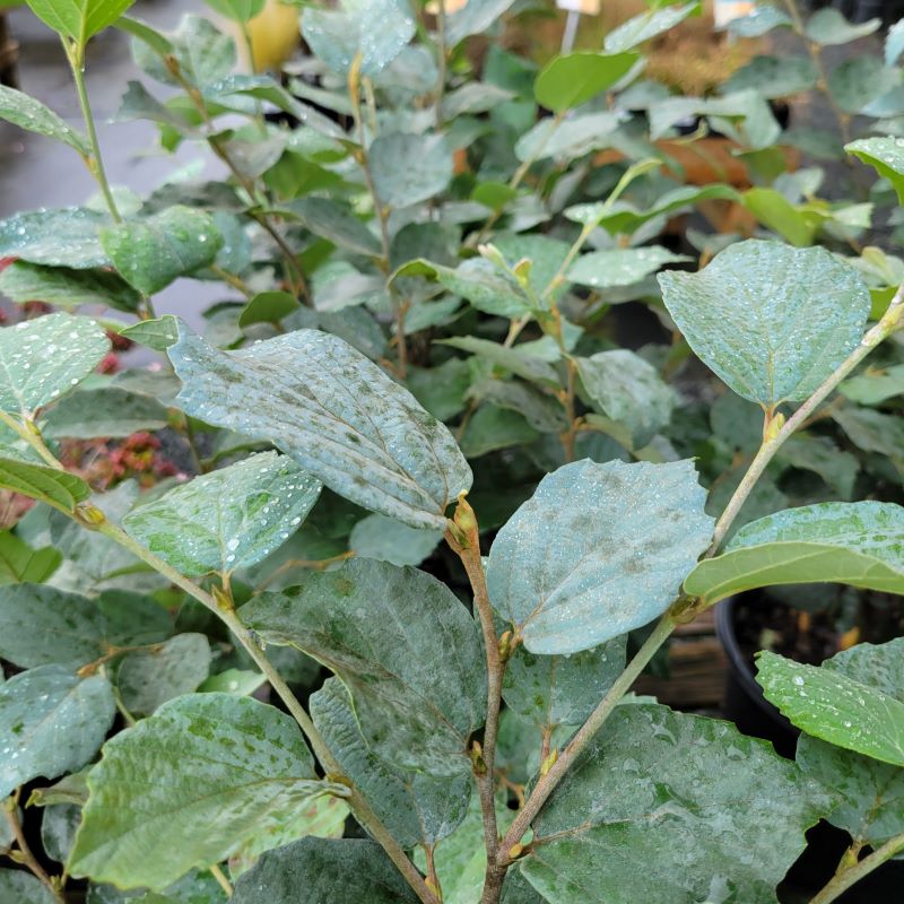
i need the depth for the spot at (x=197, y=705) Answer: 35.2 centimetres
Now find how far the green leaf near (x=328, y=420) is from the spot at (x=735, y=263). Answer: 13.5 centimetres
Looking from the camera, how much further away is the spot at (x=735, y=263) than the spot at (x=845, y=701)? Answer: 5.3 centimetres
